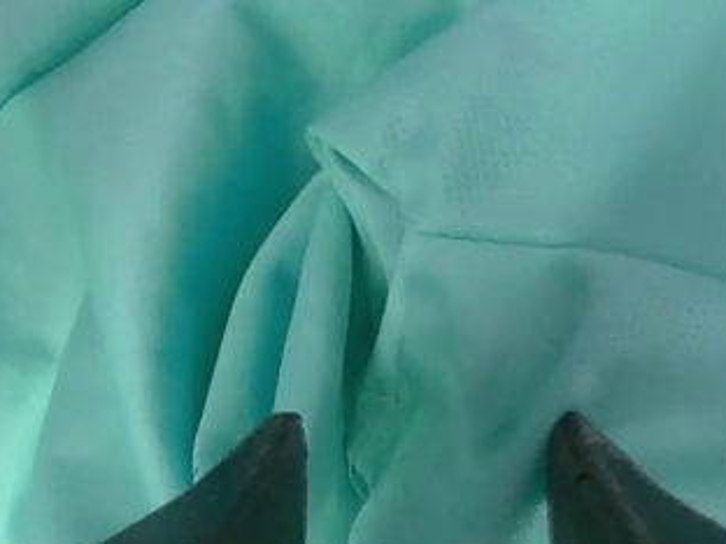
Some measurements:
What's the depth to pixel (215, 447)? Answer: Depth: 179 mm.
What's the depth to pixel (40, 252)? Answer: Depth: 212 mm.
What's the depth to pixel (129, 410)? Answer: Depth: 193 mm.
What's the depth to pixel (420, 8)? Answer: Depth: 186 mm.
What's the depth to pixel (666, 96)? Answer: Depth: 162 mm.
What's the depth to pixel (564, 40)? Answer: Depth: 161 mm.
